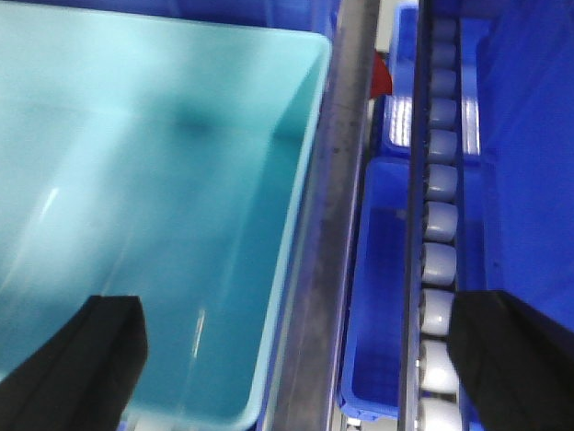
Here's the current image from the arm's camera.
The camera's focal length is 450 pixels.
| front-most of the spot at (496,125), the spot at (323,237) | the spot at (323,237) |
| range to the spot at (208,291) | 31.5cm |
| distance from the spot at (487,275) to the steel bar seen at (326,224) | 13.1cm |
